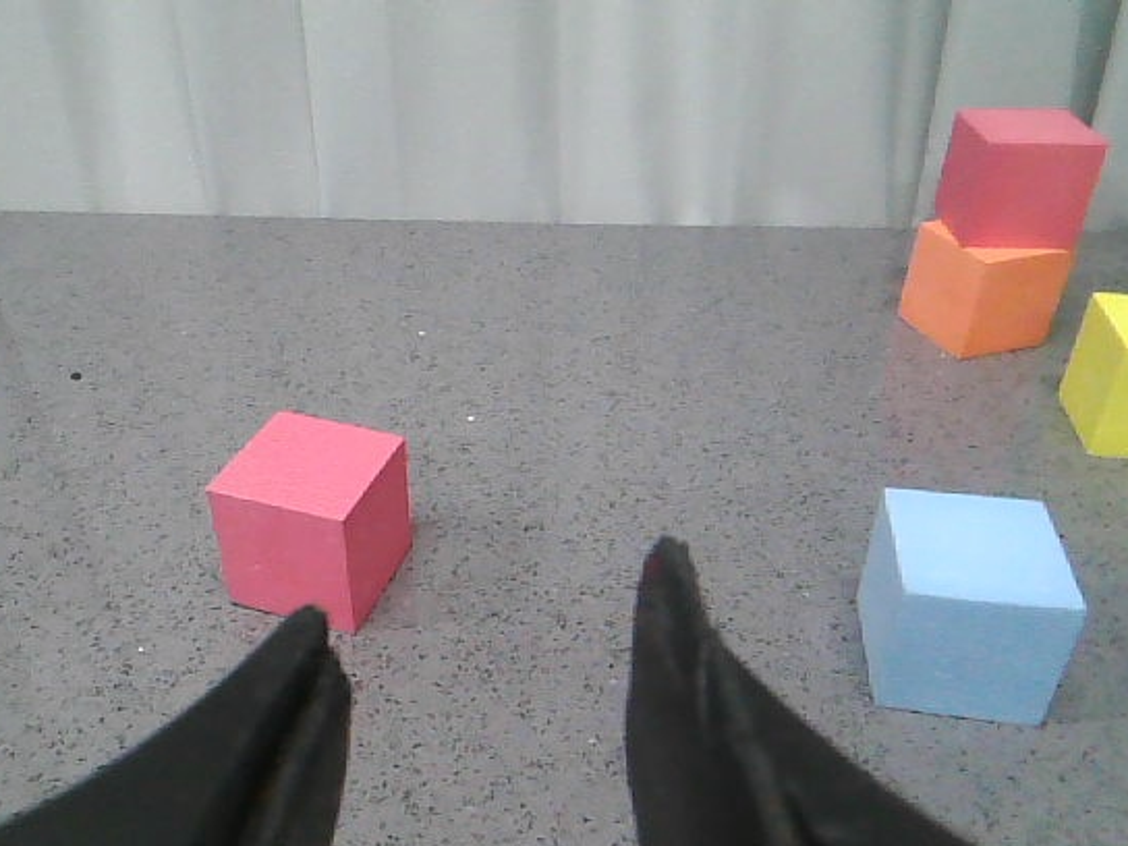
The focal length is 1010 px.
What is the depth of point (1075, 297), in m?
0.652
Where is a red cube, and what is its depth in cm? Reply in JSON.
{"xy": [307, 506], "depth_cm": 39.0}
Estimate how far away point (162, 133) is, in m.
0.768
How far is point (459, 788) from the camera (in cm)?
35.7
